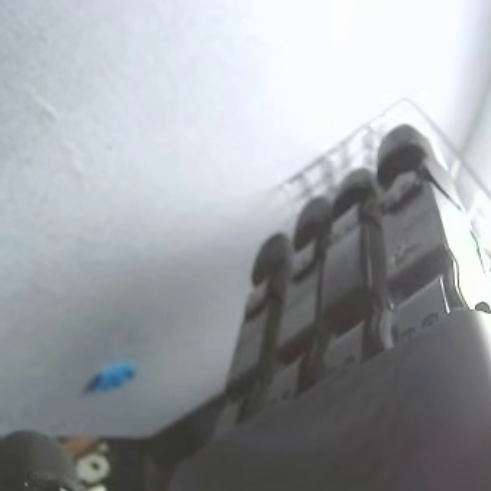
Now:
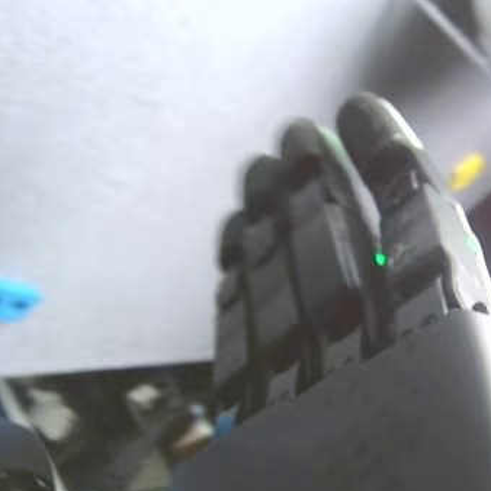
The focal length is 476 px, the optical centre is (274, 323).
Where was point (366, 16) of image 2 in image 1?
[254, 209]
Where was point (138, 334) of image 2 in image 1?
[2, 408]
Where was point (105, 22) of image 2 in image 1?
[73, 194]
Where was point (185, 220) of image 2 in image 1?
[81, 319]
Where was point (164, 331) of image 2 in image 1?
[27, 407]
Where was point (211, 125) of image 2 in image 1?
[126, 259]
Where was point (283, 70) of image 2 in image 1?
[190, 232]
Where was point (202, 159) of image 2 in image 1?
[112, 279]
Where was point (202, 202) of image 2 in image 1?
[101, 308]
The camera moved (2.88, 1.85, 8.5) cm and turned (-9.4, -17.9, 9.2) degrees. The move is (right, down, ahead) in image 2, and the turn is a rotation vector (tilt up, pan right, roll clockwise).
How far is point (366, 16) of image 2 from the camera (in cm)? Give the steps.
Match in image 1: (254, 209)
Lens distortion: small
With the camera's turn undone = (254, 209) rotated by (9.4, 17.9, -9.2) degrees = (382, 109)
Shift in y = 109 − 16 = 93 px
Pixels from centre = 109 − 323 = -214 px
Depth = (focal length × move down − pixels from centre × move ahead) / shift = (476 × 1.85 − (-214) × 8.5) / 93 = (880.6 − (-1819)) / 93 = 2699.6 / 93 = 29.0 cm
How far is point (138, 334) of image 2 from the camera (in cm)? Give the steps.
Match in image 1: (2, 408)
Lens distortion: small
With the camera's turn undone = (2, 408) rotated by (9.4, 17.9, -9.2) degrees = (186, 350)
Shift in x = 186 − 138 = 48 px
Pixels from centre = 186 − 274 = -88 px
Depth = (focal length × move right − pixels from centre × move ahead) / shift = (476 × 2.88 − (-88) × 8.5) / 48 = (1370.88 − (-748)) / 48 = 2118.88 / 48 = 44.1 cm
